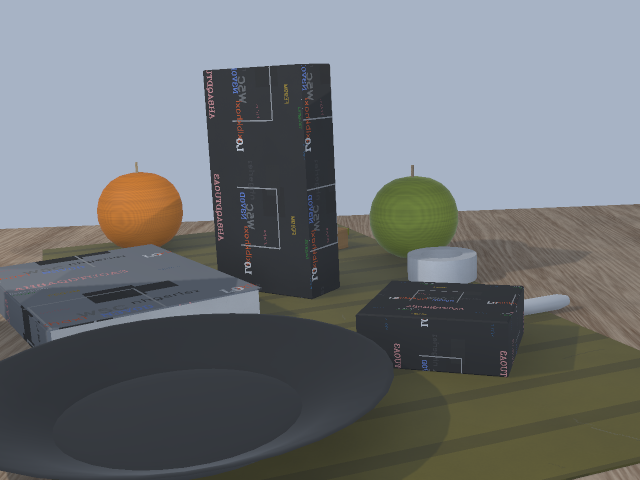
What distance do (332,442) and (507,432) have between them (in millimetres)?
76

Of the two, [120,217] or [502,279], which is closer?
[502,279]

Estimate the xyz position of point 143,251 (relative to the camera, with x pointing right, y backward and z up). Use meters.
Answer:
(-0.146, -0.661, -0.010)

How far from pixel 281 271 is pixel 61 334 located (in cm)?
17.8

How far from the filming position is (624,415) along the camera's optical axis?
0.358 metres

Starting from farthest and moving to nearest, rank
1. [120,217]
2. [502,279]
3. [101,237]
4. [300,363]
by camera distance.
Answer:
1. [101,237]
2. [120,217]
3. [502,279]
4. [300,363]

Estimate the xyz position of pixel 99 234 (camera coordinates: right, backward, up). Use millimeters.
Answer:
(-246, -889, 6)

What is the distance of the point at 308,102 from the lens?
0.553 meters

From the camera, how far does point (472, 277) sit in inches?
23.69

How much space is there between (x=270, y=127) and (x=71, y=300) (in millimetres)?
180

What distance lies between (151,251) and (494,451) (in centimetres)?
40.0

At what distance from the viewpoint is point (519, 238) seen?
0.757 meters

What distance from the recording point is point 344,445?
1.120 feet

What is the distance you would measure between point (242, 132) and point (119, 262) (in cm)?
14.5

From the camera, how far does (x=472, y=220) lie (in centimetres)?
86.4

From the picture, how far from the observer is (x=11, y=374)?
395 millimetres

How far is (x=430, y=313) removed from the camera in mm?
424

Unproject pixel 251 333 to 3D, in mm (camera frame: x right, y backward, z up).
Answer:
(-39, -451, -53)

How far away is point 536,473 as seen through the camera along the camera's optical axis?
31.0 cm

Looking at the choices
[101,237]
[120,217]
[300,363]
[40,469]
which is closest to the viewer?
[40,469]

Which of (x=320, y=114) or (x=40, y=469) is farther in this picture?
(x=320, y=114)

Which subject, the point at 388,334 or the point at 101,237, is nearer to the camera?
the point at 388,334

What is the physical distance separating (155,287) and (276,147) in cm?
13.0
